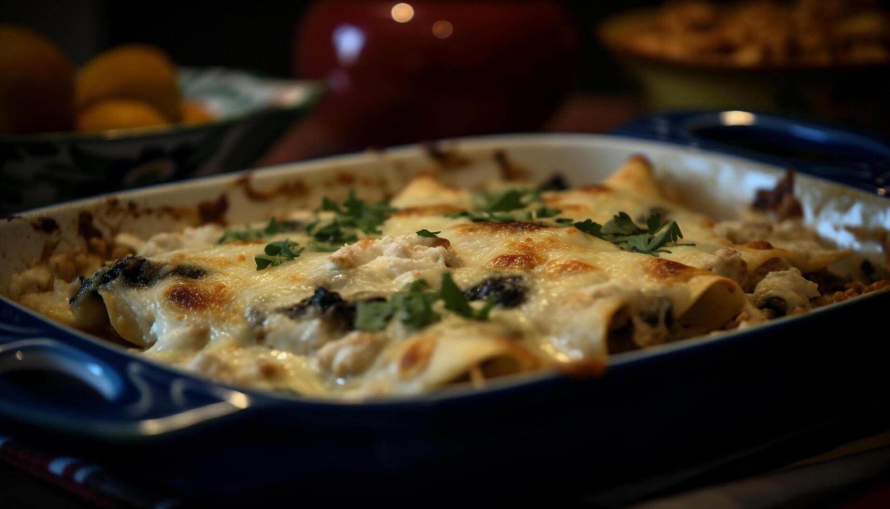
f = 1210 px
The estimated length of the green herb leaf at x=635, y=233 is 2 in.
The camera is separated from the food in background bowl at x=131, y=79 by 24 in.
The segment joining the green herb leaf at x=635, y=233 and the food in background bowl at x=131, y=79 has a length of 12 in.
The span of the food in background bowl at x=131, y=79 from edge to edge is 2 in.
At full length, the chopped parsley garnish at x=418, y=307 measures close to 2 in.
The green herb leaf at x=635, y=233 sits 18 in from the camera.
